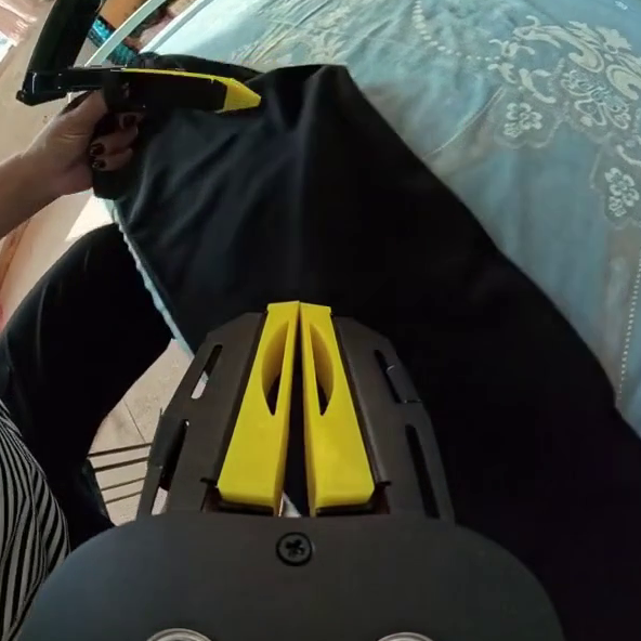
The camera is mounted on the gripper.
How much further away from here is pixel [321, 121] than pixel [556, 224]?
Roughly 5.7 cm.

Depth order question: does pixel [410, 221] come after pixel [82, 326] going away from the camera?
No.

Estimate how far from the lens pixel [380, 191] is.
Roughly 25.3 cm.

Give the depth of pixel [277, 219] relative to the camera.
Roughly 28.4 cm.

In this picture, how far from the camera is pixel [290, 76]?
Roughly 30.4 cm.

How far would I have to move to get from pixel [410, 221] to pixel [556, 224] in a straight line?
Roughly 13.3 cm.

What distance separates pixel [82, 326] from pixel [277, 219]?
Roughly 34.0 cm.

